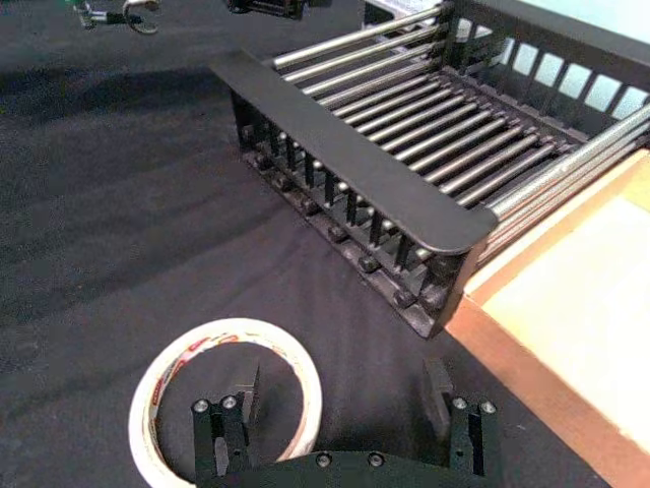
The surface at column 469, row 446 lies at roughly 6 in from the camera.
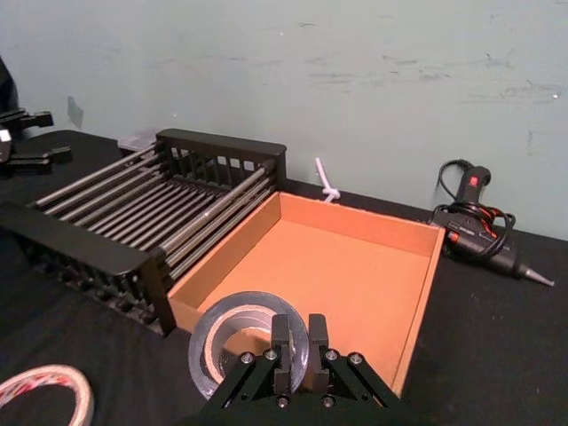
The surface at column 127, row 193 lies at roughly 19 in from the camera.
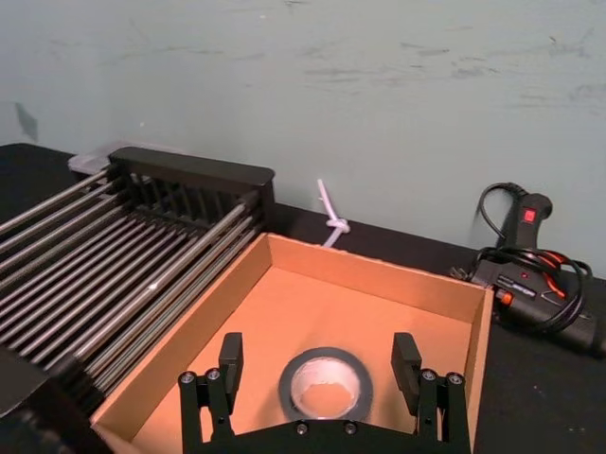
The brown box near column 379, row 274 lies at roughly 13 in from the camera.
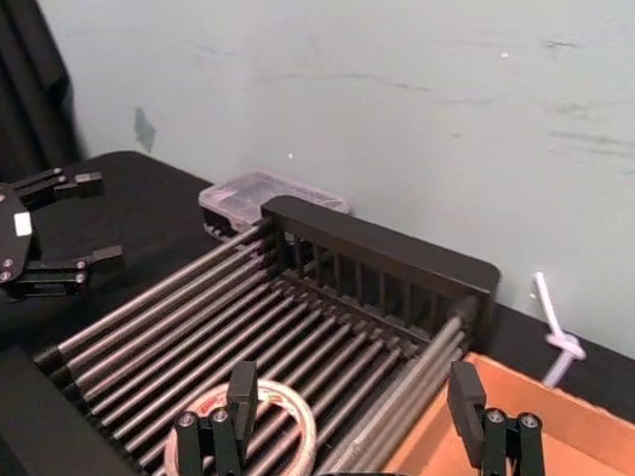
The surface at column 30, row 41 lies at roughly 34 in from the camera.
